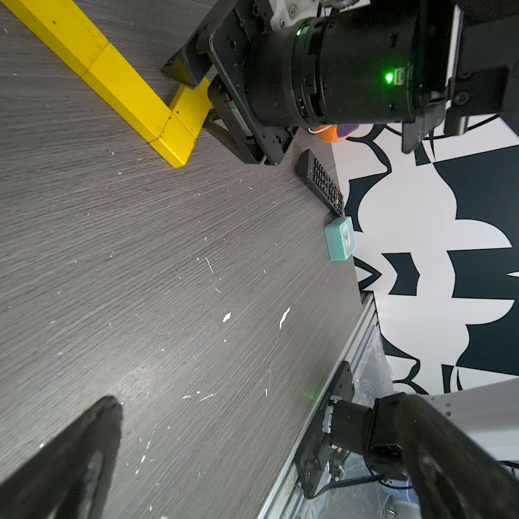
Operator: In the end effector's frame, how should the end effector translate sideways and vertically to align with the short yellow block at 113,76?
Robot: 10.2 centimetres to the left, 9.8 centimetres up.
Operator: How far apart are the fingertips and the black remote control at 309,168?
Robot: 38.8 centimetres.
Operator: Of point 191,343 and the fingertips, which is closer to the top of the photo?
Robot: Point 191,343.
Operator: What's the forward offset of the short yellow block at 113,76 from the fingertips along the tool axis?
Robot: 17.8 centimetres.
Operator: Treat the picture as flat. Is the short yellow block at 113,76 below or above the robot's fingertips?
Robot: Above.
